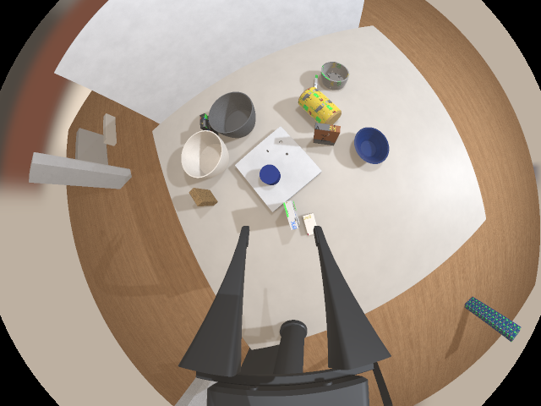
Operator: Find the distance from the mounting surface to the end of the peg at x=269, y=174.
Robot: About 3.6 cm
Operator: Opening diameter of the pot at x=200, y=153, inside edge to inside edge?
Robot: About 13.2 cm
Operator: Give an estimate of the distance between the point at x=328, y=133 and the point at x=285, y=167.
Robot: About 14.8 cm
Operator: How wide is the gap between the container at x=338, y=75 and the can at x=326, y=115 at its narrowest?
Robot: About 4.9 cm
